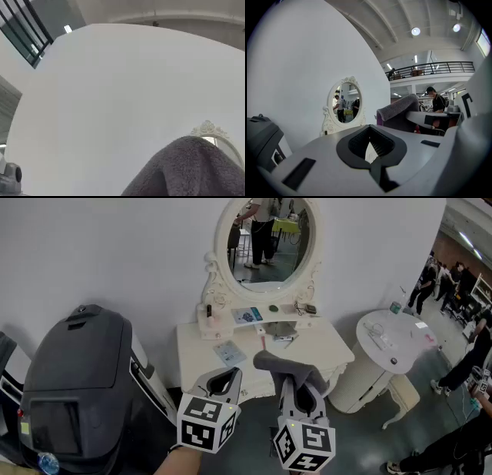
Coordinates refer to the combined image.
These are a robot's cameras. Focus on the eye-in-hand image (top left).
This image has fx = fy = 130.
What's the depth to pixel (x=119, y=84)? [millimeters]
1137mm.

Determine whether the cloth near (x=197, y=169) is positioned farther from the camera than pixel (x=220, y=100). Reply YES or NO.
NO.

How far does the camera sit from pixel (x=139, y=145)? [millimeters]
774mm.

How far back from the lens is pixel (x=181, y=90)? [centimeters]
92cm.

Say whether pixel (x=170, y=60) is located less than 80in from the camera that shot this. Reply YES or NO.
YES.

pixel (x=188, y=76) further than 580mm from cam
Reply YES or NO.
YES.

